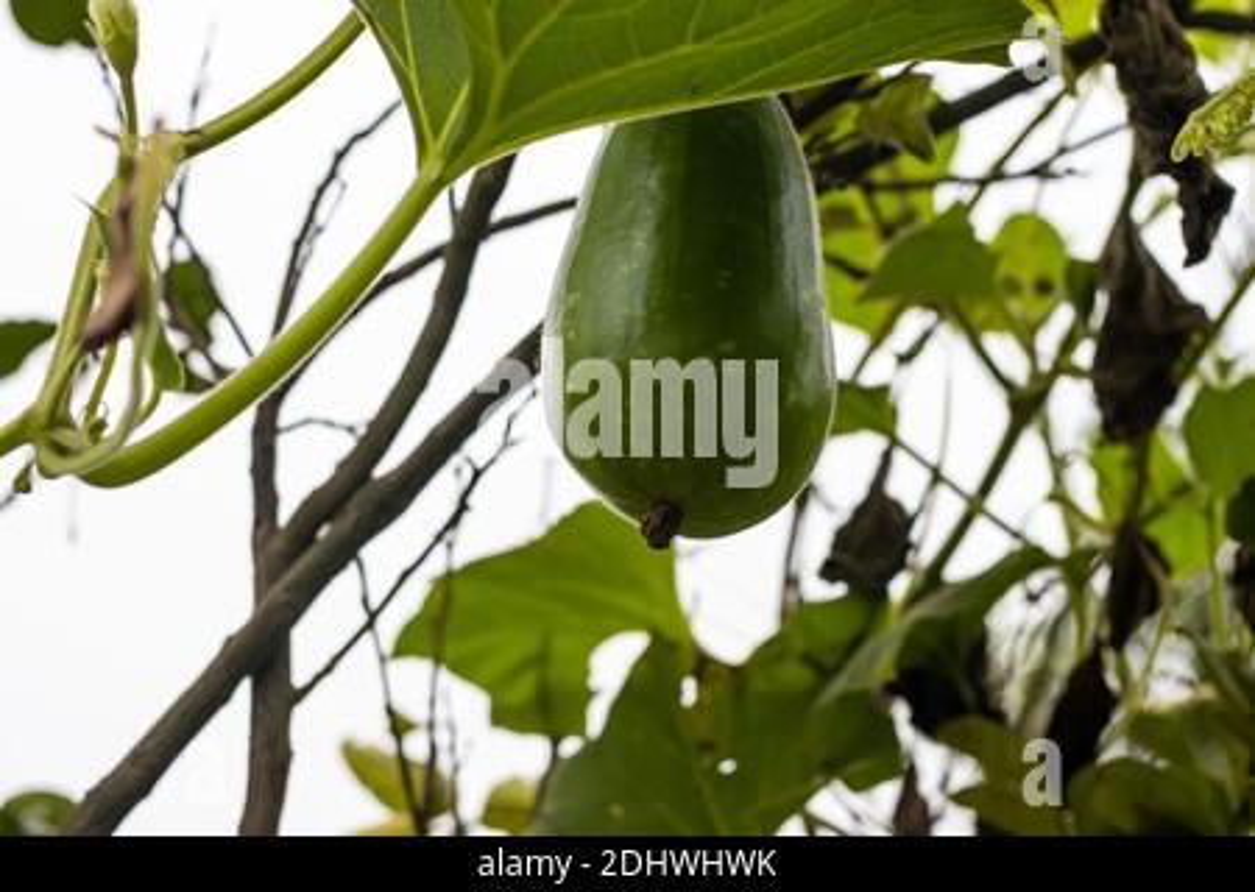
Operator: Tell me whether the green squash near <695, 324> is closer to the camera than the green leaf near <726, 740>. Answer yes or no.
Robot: yes
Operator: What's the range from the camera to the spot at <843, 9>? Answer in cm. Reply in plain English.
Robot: From the lens, the spot at <843, 9> is about 113.2 cm away.
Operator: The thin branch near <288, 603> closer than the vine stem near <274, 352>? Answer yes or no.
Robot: no
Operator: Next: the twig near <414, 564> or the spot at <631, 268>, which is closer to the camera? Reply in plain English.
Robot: Between the twig near <414, 564> and the spot at <631, 268>, the one closer to the camera is the spot at <631, 268>.
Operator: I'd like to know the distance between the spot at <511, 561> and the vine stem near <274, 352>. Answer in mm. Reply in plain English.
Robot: The Euclidean distance from the spot at <511, 561> to the vine stem near <274, 352> measures 749 mm.
